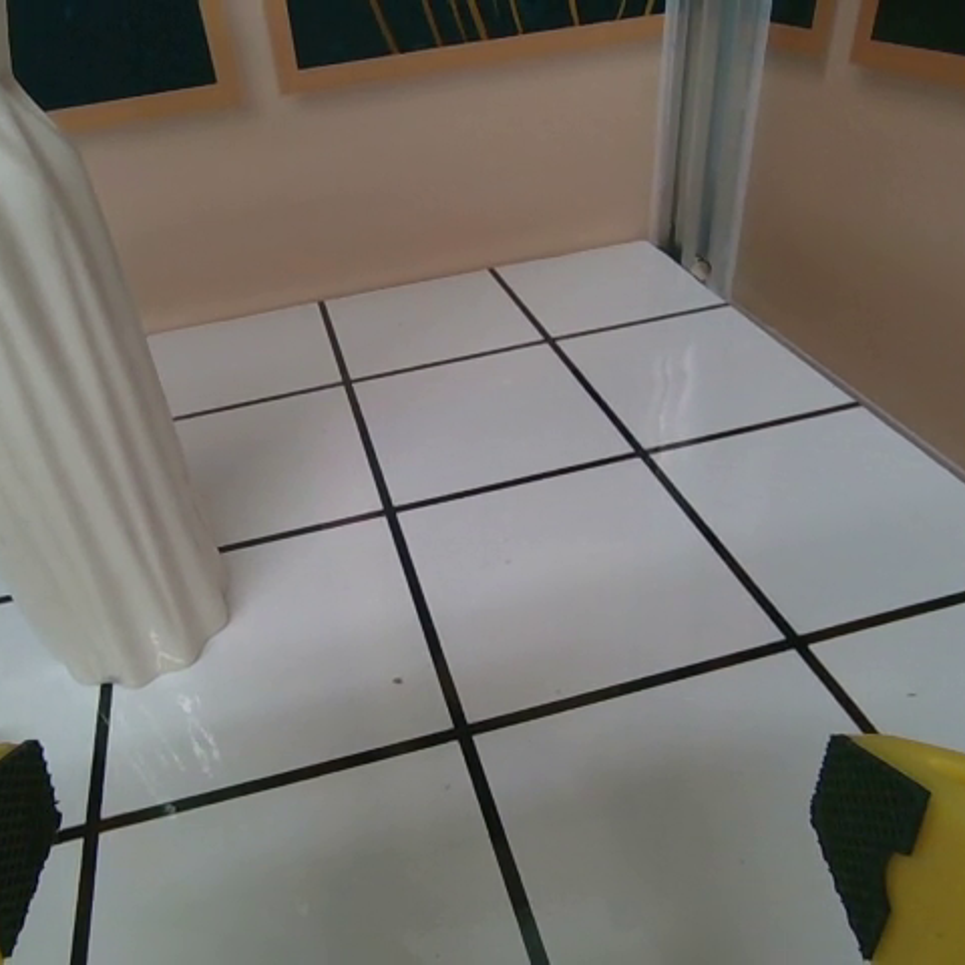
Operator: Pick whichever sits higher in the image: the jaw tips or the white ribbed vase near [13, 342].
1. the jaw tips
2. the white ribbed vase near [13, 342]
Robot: 2
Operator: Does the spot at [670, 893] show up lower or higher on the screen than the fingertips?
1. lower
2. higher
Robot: 1
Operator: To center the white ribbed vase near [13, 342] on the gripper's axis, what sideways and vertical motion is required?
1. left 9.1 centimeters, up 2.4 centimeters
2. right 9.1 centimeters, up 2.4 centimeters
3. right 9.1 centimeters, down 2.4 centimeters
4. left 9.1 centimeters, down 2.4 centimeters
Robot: 1
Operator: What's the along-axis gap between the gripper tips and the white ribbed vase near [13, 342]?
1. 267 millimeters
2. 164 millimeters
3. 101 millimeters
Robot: 3
